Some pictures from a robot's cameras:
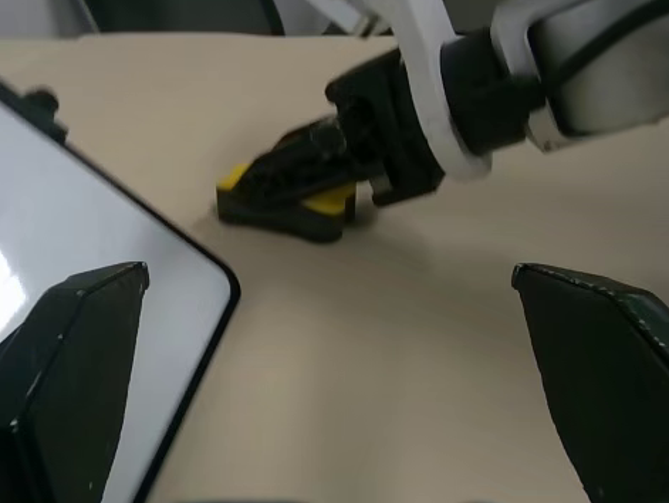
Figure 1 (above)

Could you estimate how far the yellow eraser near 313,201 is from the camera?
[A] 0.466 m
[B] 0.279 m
B
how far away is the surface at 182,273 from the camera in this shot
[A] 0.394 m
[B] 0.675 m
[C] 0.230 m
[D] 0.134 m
C
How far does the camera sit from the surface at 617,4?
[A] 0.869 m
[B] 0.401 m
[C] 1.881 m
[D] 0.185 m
D
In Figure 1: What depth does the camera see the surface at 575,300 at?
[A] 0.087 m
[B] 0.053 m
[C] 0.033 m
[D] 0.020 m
A
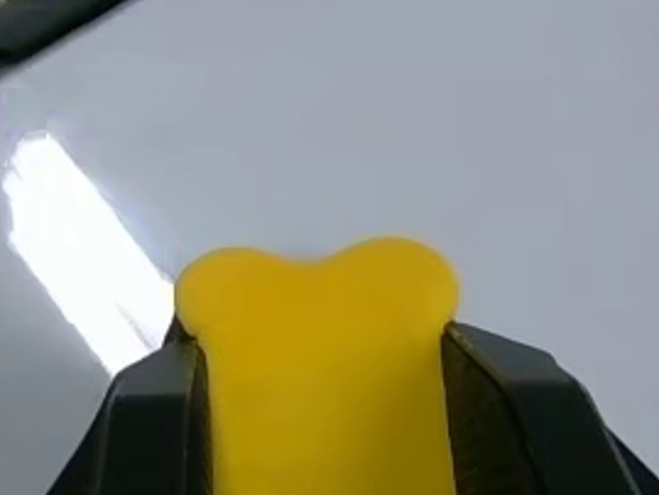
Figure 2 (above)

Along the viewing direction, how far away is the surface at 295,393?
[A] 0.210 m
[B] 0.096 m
B
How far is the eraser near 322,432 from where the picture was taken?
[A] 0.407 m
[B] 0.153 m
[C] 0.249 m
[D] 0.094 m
D
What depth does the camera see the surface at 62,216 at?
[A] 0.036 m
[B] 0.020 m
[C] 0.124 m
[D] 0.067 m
C
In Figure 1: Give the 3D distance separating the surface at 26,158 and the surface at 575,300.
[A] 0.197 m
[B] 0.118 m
A
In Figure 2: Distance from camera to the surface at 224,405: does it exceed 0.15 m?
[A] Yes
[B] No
B
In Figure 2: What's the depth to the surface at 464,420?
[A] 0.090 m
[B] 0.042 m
A
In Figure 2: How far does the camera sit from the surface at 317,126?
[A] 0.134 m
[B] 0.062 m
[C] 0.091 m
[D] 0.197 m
A
